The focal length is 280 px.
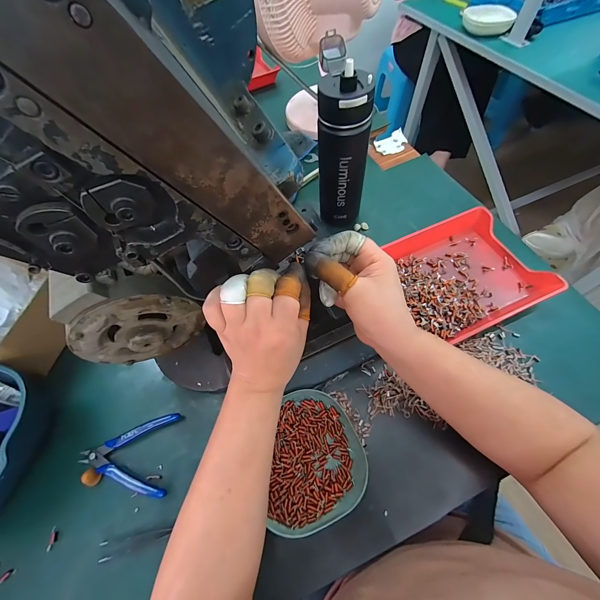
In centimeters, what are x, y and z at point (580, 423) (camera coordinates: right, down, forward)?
(25.6, 11.3, 25.2)

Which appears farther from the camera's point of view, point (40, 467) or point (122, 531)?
point (40, 467)

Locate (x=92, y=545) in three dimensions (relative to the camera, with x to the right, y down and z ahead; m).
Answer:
(-0.231, 0.272, 0.305)

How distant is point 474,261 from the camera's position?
0.437 m

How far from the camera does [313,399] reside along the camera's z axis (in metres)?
0.353

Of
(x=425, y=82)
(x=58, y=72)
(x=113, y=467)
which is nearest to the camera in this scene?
(x=58, y=72)

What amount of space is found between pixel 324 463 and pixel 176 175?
1.074 ft

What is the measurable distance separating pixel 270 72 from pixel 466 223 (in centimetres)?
68.5

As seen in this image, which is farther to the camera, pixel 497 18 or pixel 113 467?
pixel 497 18

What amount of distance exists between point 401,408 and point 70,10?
403mm

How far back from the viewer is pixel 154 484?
0.328 m

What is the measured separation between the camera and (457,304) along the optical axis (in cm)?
39.0

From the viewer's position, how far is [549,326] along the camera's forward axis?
0.388 meters

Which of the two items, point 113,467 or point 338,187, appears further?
point 338,187

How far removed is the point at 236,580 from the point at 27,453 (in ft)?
1.085

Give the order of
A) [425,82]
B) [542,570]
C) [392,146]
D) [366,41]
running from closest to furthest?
1. [542,570]
2. [392,146]
3. [425,82]
4. [366,41]

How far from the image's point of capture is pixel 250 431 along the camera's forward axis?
0.818 feet

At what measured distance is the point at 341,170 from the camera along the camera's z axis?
1.316ft

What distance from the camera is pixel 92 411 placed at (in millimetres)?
372

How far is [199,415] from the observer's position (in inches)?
14.44

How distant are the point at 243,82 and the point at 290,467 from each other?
0.404m

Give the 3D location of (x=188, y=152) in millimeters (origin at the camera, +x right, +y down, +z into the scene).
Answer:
(-55, -73, 137)

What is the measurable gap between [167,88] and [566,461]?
1.267 feet
